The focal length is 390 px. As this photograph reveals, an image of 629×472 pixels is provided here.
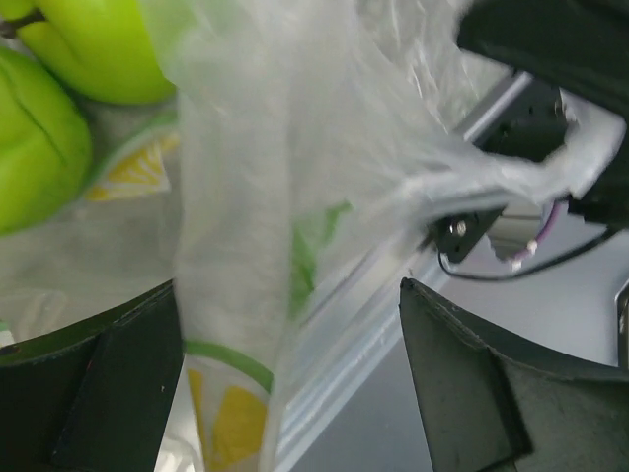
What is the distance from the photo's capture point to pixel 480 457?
7.8cm

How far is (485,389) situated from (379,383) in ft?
0.803

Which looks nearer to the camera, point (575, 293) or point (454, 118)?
point (454, 118)

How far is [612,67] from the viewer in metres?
0.113

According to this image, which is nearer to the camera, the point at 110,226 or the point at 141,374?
the point at 141,374

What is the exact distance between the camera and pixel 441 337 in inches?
3.97

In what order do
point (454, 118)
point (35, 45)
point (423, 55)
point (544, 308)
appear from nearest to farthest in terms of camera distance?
1. point (35, 45)
2. point (423, 55)
3. point (454, 118)
4. point (544, 308)

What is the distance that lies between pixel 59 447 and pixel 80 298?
13.2cm

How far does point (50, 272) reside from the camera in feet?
0.580

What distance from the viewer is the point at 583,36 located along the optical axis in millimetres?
112

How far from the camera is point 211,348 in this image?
13.1 cm

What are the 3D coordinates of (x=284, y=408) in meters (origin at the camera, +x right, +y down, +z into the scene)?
(-0.020, 0.116, 0.258)

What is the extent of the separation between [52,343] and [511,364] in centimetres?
9.1

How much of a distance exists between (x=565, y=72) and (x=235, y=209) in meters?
0.113

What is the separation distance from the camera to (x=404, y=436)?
1.085ft

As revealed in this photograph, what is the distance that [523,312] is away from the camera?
40.5cm

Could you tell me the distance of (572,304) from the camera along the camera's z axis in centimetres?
46.4

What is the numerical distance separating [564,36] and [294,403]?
0.802 feet

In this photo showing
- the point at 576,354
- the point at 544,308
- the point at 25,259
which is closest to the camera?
the point at 25,259

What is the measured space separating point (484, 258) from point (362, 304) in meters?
0.143

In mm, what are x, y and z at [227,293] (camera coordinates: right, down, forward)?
(-30, 20, 132)

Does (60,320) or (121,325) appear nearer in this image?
(121,325)

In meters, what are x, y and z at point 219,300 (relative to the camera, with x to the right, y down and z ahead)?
(-0.032, 0.022, 0.132)
